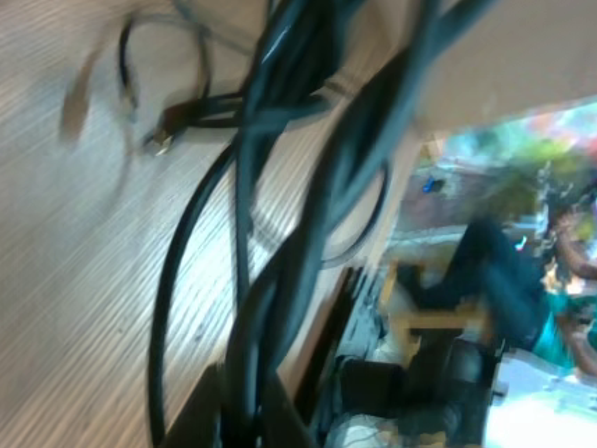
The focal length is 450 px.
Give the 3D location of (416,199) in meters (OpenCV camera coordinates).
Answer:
(0.668, -0.139, 2.702)

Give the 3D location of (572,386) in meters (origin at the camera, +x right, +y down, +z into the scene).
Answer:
(0.208, 0.125, 0.369)

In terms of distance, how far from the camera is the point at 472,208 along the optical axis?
2.512 m

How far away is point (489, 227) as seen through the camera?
176.3 cm

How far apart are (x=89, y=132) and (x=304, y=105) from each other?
214 millimetres

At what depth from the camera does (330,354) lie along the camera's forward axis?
18.52 inches

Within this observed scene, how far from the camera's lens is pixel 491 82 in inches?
29.56

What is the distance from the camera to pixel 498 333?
156.5cm

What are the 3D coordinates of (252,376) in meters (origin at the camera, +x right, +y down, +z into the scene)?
(-0.009, 0.028, 0.082)

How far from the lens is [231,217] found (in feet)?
1.268

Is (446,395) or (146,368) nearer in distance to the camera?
(146,368)

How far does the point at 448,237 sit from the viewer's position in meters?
2.386

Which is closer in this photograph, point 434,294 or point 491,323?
point 491,323

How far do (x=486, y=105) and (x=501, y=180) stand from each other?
1833 mm

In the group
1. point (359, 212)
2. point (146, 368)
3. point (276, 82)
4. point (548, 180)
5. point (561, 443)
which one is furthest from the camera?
point (548, 180)

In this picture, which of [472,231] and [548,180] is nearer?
[472,231]

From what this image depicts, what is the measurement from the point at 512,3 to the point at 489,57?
0.080 meters

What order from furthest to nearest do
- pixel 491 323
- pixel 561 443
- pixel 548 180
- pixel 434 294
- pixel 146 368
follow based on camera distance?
pixel 548 180, pixel 434 294, pixel 491 323, pixel 561 443, pixel 146 368

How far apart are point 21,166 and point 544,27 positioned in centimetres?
70.3

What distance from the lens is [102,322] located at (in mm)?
273

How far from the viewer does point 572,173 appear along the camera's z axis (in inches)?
88.89

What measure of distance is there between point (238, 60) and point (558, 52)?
0.513 metres

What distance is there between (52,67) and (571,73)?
2.334ft
